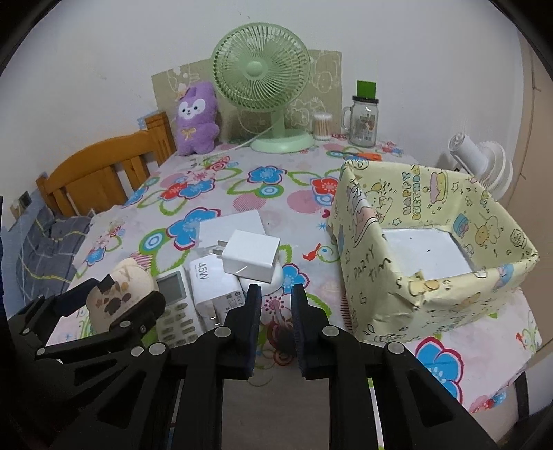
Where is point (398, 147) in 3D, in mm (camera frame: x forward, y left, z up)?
(526, -373, 272)

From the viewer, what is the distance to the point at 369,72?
471mm

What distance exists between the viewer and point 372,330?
0.122 meters

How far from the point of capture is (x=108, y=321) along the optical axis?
118 mm

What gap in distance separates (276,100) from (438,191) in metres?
0.364

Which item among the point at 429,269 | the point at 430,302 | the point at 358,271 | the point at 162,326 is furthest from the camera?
the point at 429,269

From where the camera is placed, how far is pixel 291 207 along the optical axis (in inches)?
12.43

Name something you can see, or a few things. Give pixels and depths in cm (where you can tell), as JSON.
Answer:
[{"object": "remote control", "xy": [174, 304], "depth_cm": 18.3}, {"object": "cotton swab tub", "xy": [322, 127], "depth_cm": 53.8}, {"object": "green fan", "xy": [262, 83], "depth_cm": 35.0}, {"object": "plug adapter", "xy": [250, 254], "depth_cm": 18.5}, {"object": "white fan", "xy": [483, 163]}, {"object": "glass jar", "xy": [362, 119]}]

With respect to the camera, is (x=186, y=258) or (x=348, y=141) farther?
(x=348, y=141)

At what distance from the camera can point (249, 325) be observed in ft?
0.270

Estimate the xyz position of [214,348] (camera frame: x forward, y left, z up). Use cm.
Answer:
(6.6, 2.1, -3.9)

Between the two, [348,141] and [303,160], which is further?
[348,141]

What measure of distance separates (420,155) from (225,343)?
2.949 ft

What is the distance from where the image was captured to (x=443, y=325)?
12.3cm

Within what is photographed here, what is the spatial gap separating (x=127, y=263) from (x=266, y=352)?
0.148 meters

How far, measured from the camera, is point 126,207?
1.238 feet

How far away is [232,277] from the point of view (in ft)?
0.643
